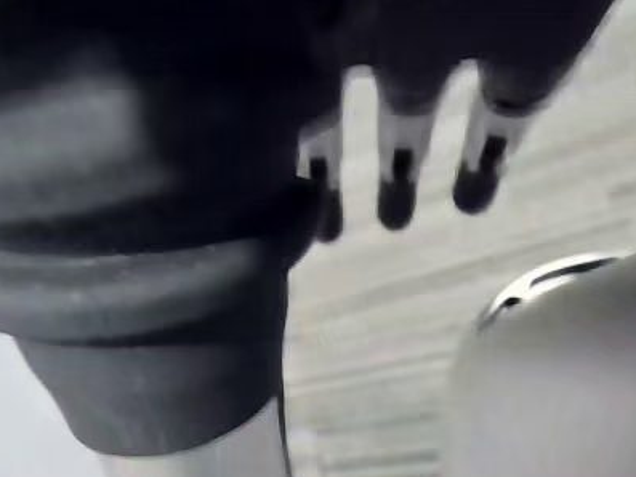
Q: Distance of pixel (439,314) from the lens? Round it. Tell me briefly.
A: I'd say 60 cm.
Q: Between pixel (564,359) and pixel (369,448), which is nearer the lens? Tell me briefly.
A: I'd say pixel (564,359).
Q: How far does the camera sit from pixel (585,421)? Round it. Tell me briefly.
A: About 14 cm from the camera.
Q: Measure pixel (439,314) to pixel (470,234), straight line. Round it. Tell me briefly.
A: approx 11 cm
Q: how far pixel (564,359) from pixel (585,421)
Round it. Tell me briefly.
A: Roughly 2 cm in a straight line.
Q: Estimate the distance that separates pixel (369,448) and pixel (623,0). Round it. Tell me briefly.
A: Just about 63 cm.
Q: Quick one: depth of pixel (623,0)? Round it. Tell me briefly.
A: 56 cm, roughly.
